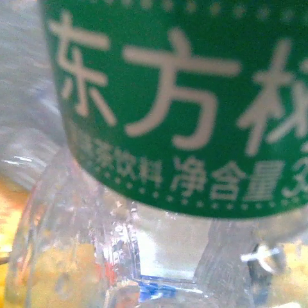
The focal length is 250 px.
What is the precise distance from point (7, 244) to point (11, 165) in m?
0.075

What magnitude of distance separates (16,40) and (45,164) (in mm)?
225

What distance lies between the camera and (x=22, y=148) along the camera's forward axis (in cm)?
25.3

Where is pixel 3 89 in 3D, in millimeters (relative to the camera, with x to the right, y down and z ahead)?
(-192, -82, 331)

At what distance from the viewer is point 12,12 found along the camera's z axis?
38.6 cm

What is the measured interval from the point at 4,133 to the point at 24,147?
78mm

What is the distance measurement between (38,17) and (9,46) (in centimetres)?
8.0

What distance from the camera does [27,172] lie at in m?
0.251

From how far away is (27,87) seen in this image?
13.65 inches

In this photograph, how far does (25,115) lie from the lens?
1.083ft

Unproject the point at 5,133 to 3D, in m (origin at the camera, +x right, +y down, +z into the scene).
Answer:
(-0.177, -0.025, 0.311)

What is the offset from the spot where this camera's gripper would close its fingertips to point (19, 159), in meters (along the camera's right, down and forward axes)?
(-0.137, -0.029, 0.157)

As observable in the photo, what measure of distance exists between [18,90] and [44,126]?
60mm

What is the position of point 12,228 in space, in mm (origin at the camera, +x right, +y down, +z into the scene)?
(-120, 63, 219)

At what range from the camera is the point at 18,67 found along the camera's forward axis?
0.354 meters

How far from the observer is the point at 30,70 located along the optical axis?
1.180 ft

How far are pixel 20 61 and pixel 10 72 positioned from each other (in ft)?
0.081

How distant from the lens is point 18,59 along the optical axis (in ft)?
1.177

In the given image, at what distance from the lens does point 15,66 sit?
352 mm
